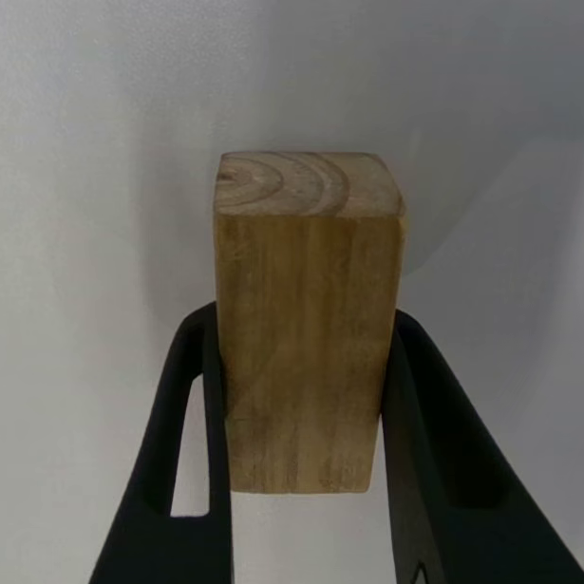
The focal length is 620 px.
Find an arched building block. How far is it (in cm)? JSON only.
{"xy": [307, 322], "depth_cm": 10.1}
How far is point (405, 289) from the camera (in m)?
0.13
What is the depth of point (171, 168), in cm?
12.3
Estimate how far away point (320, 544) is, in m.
0.18
